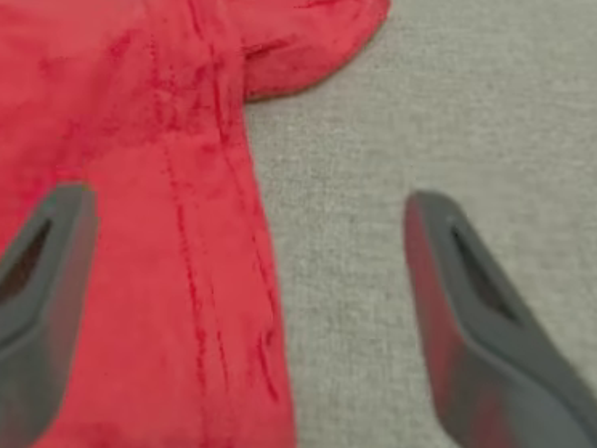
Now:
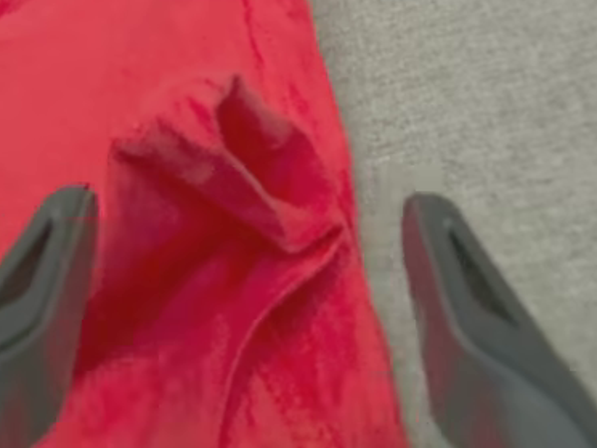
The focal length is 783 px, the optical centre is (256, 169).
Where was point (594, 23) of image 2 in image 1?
[593, 200]
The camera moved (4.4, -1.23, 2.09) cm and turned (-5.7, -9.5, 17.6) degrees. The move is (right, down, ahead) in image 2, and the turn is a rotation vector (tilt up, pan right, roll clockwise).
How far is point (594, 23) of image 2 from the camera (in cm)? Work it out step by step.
Match in image 1: (593, 200)
Lens distortion: small
With the camera's turn undone = (593, 200) rotated by (5.7, 9.5, -17.6) degrees = (742, -13)
Parallax in x = 742 - 594 = 148 px
Pixels from centre = 742 - 256 = 486 px
Depth = (focal length × move right - pixels from centre × move ahead) / parallax = (783 × 4.4 - 486 × 2.09) / 148 = (3445.2 - 1015.74) / 148 = 2429.46 / 148 = 16.4 cm
